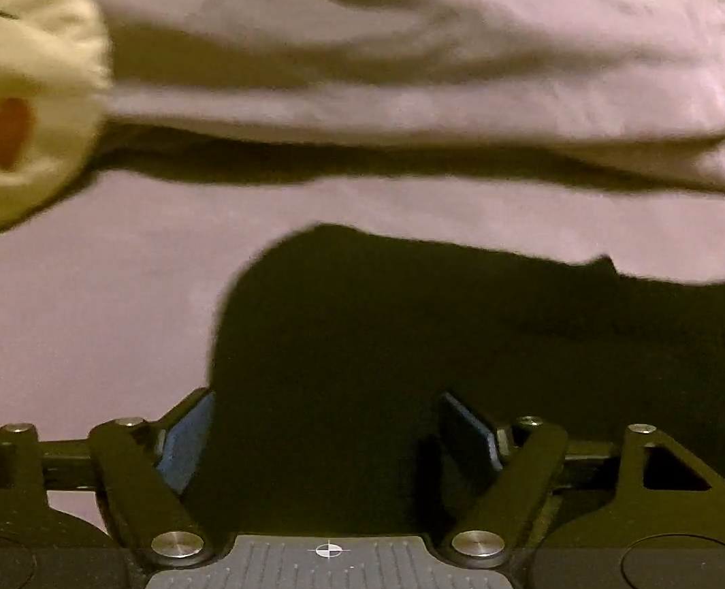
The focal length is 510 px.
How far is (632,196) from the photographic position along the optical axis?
37.8cm

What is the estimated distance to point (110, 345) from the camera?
0.802 feet

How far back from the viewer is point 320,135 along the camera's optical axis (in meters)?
0.372

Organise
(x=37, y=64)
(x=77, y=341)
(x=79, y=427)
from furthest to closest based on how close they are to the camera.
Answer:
1. (x=37, y=64)
2. (x=77, y=341)
3. (x=79, y=427)

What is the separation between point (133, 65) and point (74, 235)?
0.143 metres

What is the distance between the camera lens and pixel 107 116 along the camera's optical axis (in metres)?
0.356

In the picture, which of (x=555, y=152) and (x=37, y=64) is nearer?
(x=37, y=64)

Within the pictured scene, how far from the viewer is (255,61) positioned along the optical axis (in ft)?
1.137

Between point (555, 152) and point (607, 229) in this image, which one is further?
point (555, 152)

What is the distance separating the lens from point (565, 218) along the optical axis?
13.74 inches

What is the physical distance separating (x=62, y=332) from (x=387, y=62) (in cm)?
28.5

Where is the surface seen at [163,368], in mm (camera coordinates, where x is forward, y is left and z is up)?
(236, 97, -37)

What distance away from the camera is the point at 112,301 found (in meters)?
0.271

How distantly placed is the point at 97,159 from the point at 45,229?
0.344 feet

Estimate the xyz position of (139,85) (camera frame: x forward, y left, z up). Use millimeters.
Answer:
(354, 175, 166)

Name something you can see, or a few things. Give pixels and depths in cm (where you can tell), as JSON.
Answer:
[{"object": "rolled purple duvet", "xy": [428, 62], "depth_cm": 35.0}, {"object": "black garment", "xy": [462, 335]}]

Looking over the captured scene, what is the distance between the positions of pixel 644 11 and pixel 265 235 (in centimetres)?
45.3

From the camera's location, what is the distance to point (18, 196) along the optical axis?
1.044ft
